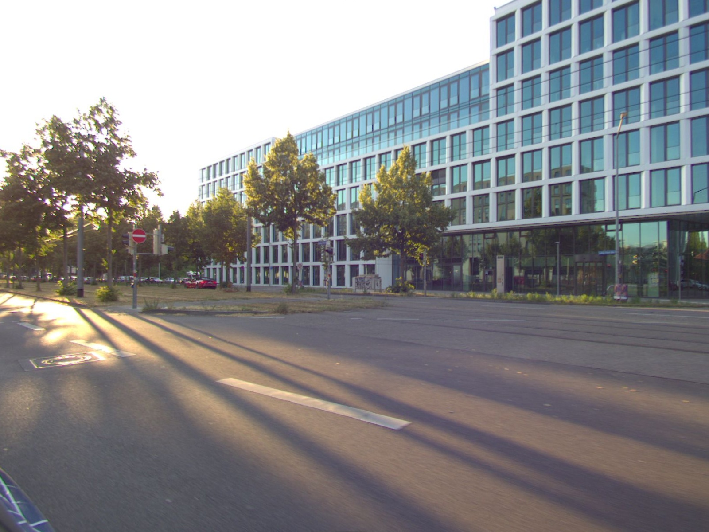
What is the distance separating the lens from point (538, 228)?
142 ft

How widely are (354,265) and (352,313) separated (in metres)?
43.1

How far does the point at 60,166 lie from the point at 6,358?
16.5 metres

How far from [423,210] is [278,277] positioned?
4102 cm

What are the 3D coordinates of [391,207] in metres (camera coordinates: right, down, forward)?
(2.99, -4.55, 35.36)

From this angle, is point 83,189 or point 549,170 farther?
point 549,170

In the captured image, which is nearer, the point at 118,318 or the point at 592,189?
the point at 118,318

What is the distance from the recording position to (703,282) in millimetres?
38435

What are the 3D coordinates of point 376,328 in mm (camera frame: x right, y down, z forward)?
(572, 1537, 11160)

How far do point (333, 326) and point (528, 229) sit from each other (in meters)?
37.1

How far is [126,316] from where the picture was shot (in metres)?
16.1

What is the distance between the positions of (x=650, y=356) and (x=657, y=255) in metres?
35.4

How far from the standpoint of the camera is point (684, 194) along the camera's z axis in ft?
109

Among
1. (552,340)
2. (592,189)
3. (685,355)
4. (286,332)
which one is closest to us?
(685,355)

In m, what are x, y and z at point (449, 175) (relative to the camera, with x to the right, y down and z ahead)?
(10.38, -9.57, 48.29)

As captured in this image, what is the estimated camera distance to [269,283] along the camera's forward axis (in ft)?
223

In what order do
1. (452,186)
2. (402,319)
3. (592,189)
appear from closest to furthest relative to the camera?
(402,319), (592,189), (452,186)

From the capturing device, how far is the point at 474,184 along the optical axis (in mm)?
46765

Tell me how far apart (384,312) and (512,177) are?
1283 inches

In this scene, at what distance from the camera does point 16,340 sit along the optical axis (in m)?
10.2

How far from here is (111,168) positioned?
19.5 metres

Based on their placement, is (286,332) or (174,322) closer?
(286,332)

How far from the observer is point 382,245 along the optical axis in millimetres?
36959
